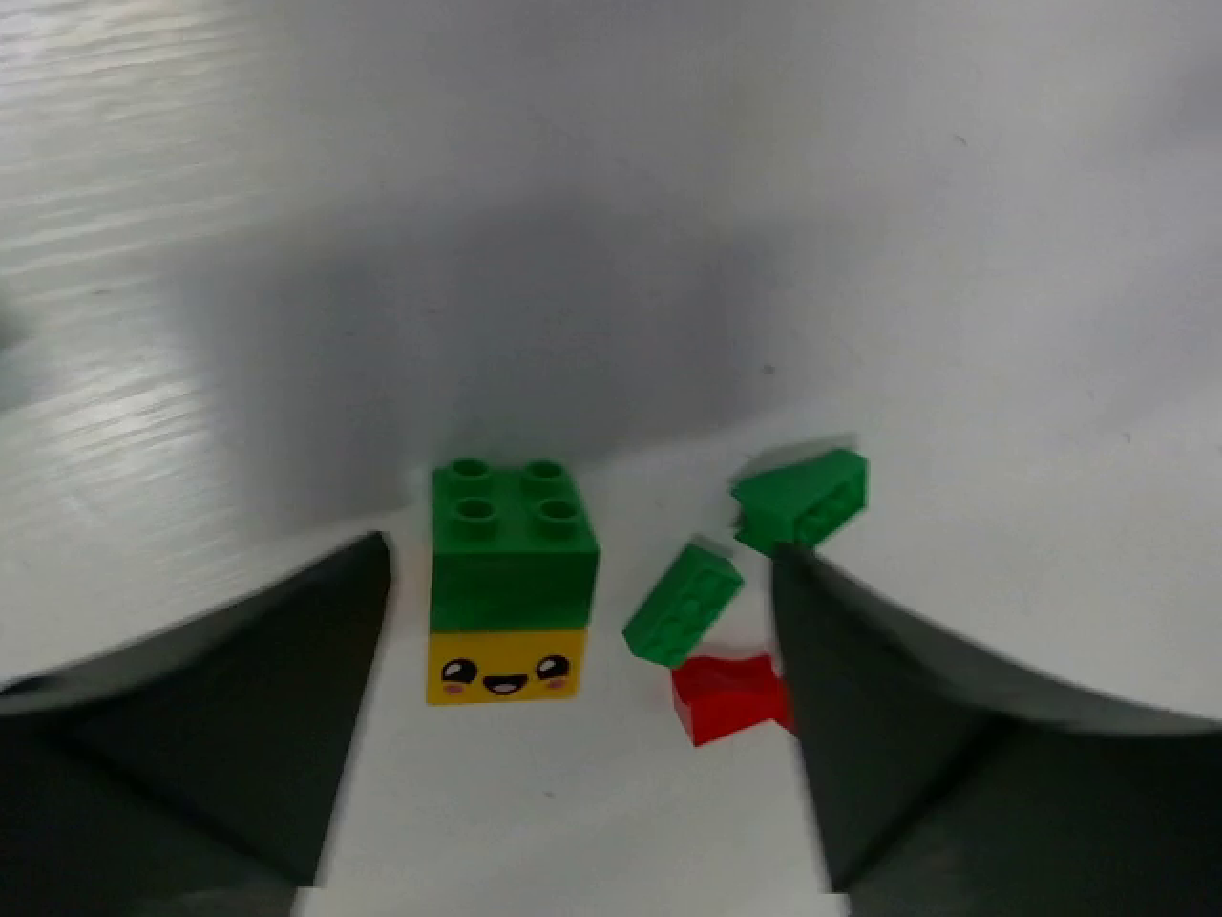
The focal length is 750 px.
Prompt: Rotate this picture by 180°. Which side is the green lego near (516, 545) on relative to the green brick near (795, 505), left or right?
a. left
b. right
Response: b. right

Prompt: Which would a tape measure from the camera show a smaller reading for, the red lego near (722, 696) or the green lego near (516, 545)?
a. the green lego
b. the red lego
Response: a. the green lego

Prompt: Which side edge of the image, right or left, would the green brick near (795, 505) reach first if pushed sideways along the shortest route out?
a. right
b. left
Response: a. right

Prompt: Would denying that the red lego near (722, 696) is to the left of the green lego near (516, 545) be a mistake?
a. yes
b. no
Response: b. no

